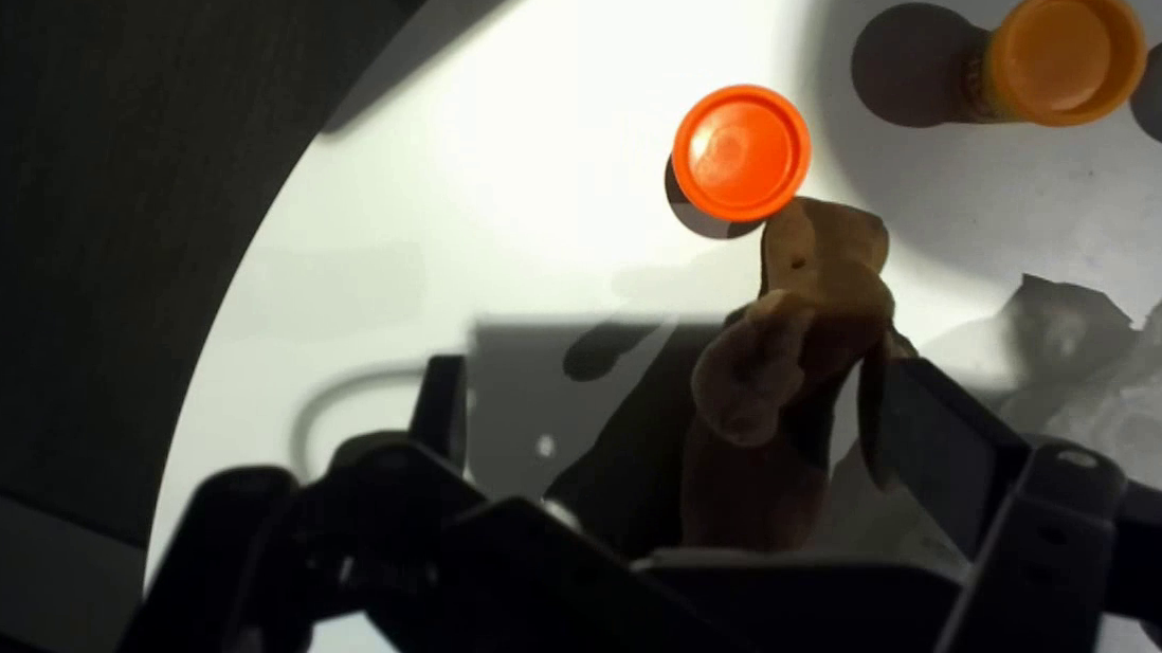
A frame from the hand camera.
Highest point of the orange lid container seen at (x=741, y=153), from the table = 62 millimeters
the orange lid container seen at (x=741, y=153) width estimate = 49 millimeters
